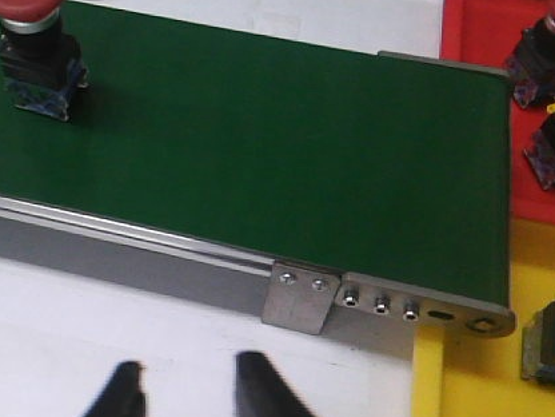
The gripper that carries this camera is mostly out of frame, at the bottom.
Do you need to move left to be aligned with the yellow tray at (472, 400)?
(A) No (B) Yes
A
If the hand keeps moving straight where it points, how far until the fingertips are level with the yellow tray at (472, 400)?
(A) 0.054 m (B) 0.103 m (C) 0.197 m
C
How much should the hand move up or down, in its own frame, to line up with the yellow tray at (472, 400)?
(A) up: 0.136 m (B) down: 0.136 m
B
